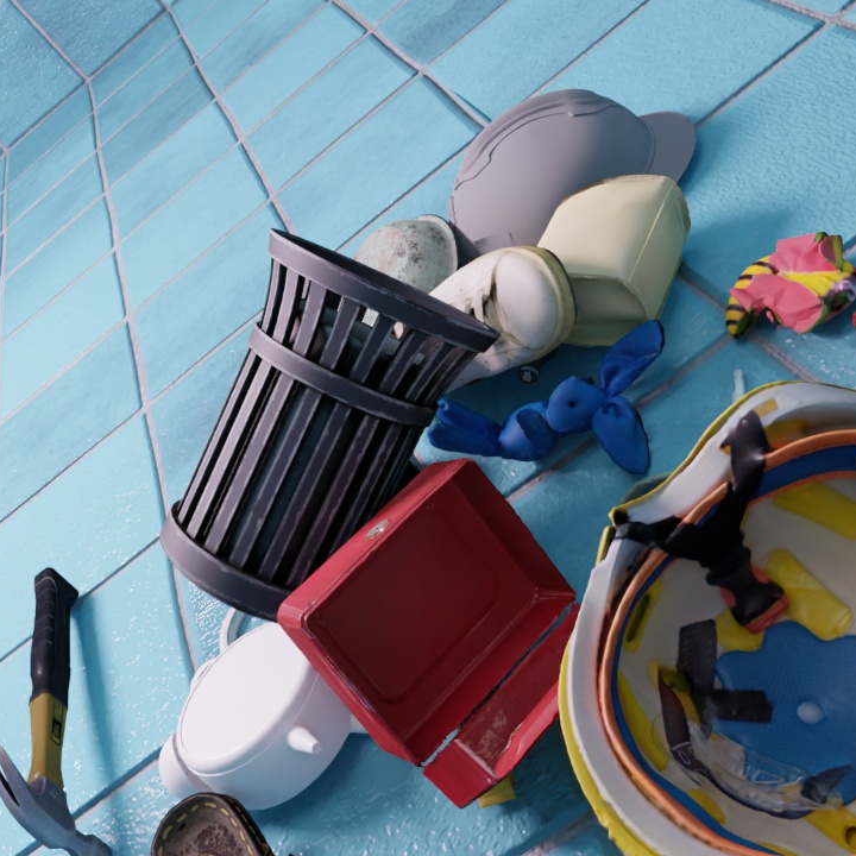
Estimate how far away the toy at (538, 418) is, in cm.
78.4
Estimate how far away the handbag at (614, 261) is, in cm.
84.0
